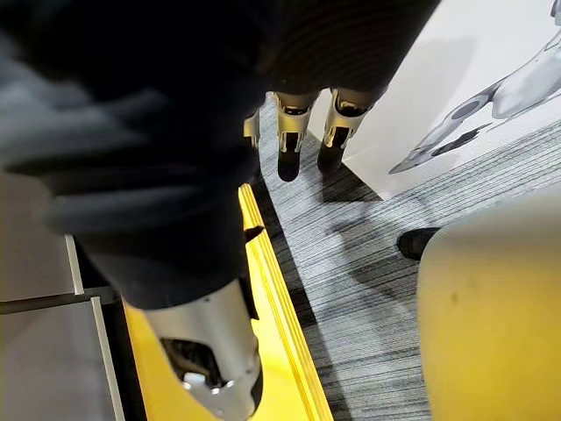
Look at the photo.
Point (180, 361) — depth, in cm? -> About 7.9 centimeters.
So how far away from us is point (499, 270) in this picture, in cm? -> About 9.8 centimeters.
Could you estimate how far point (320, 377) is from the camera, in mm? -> About 637 millimeters.
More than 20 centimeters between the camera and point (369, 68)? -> No.
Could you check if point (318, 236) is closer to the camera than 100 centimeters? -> Yes.
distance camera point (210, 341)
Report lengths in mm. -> About 75 millimeters.
